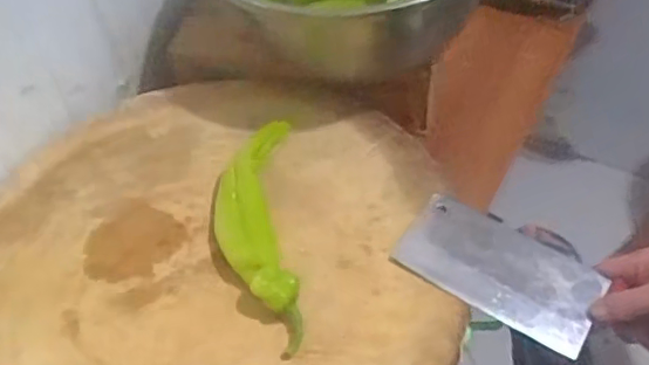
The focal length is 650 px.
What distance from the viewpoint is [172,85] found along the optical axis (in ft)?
2.492

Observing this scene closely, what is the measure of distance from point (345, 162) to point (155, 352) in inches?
9.65

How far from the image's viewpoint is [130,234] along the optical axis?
607 mm

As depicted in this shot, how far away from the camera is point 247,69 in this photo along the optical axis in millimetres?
716

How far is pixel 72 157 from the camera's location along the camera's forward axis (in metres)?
0.675

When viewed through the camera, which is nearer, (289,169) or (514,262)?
(514,262)

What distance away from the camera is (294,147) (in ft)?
2.180

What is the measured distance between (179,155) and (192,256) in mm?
132

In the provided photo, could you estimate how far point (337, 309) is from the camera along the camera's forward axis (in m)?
0.549

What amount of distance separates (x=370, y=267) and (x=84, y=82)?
0.370 meters

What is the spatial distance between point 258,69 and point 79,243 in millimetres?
255

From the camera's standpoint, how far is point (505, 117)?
819mm

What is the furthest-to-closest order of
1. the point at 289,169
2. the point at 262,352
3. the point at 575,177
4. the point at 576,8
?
the point at 575,177 → the point at 576,8 → the point at 289,169 → the point at 262,352

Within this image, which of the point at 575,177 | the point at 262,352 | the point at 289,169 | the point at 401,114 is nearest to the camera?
the point at 262,352

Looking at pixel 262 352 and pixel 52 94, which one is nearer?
pixel 262 352

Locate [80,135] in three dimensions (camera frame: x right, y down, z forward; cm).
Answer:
(-25.2, -4.9, 68.9)

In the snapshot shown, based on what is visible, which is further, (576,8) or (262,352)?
(576,8)

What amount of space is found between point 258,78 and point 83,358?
33.4 centimetres

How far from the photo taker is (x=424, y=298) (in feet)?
1.775

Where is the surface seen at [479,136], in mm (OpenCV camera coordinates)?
(192, -57, 801)

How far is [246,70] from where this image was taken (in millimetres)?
718

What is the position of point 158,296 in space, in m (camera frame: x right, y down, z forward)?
(-0.140, 0.097, 0.566)

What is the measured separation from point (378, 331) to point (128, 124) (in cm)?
35.3
